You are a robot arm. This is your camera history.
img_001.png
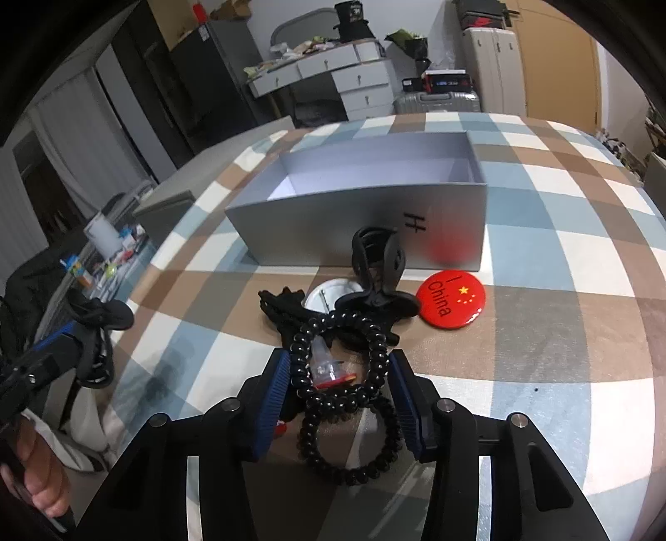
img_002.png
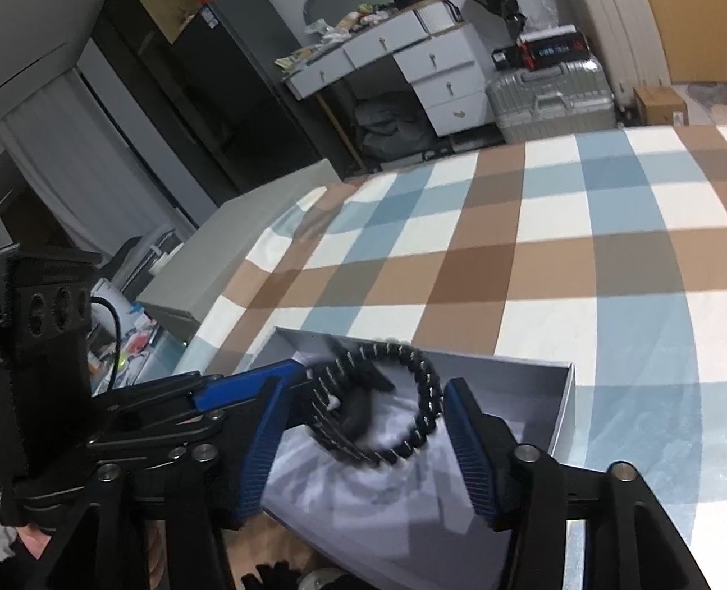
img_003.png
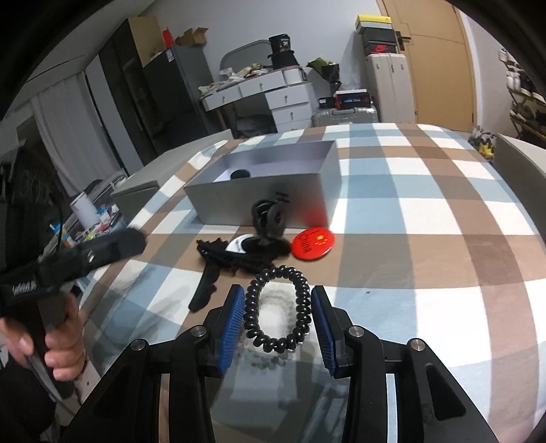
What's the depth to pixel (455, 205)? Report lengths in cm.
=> 17.9 cm
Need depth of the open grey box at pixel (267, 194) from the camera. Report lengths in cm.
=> 20.8 cm
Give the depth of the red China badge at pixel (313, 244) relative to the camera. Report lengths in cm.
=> 19.2 cm
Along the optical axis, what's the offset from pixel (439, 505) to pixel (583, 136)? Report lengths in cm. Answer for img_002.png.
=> 16.3 cm
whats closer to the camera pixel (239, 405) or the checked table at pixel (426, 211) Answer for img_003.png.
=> pixel (239, 405)
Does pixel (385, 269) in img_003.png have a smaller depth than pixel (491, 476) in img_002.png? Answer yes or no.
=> no
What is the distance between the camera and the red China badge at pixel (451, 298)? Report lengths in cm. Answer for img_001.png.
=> 13.8 cm
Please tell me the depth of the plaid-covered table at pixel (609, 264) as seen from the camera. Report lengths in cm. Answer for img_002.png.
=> 19.2 cm
